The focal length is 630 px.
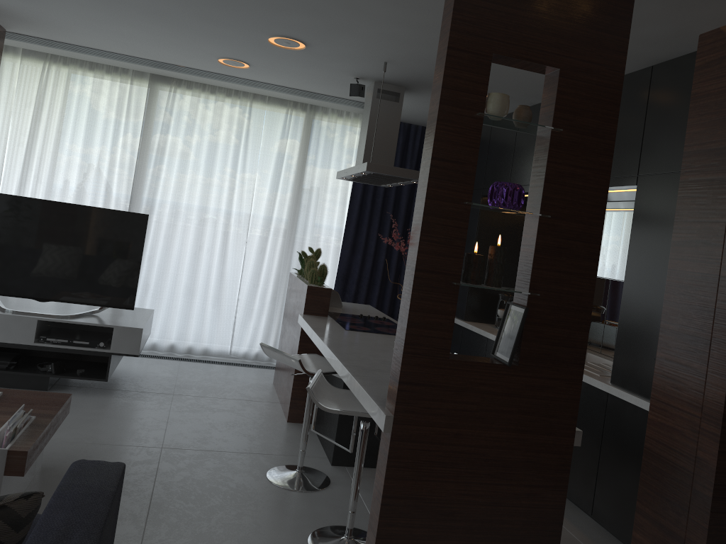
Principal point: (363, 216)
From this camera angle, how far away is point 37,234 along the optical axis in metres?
4.38

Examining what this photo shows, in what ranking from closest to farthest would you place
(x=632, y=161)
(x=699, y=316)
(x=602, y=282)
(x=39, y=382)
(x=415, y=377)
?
1. (x=415, y=377)
2. (x=699, y=316)
3. (x=632, y=161)
4. (x=39, y=382)
5. (x=602, y=282)

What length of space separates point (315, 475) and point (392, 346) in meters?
0.82

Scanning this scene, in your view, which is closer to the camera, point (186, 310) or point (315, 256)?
point (315, 256)

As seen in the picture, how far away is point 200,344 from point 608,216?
379 centimetres

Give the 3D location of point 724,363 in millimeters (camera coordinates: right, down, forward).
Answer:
(1475, 603, 2558)

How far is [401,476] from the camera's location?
7.25 ft

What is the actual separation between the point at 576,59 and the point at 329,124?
4004 mm

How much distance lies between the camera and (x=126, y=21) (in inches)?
165

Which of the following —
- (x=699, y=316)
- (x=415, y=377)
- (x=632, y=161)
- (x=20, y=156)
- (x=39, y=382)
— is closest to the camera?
(x=415, y=377)

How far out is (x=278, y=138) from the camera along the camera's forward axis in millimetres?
6128

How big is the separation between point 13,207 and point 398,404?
341cm

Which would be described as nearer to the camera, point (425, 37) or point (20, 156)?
point (425, 37)

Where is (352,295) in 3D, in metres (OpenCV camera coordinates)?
(-0.10, 0.79, 6.20)

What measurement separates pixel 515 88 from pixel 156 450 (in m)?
3.28

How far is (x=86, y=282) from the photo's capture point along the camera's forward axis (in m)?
4.46

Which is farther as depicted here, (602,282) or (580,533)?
(602,282)

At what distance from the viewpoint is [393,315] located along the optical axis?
633 centimetres

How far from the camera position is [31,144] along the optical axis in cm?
556

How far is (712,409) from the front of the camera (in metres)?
2.58

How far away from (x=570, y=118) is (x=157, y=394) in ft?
11.8

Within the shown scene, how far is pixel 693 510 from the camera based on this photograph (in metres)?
2.59

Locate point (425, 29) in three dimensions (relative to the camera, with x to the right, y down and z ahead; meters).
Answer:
(0.35, -1.04, 3.47)
